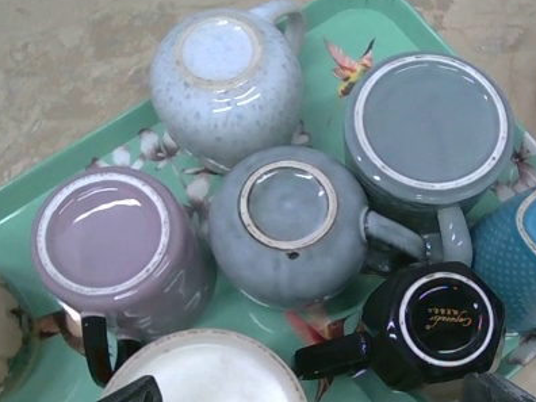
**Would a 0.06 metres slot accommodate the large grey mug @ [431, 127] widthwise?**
nope

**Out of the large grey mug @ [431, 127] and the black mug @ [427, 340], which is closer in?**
The black mug is nearer.

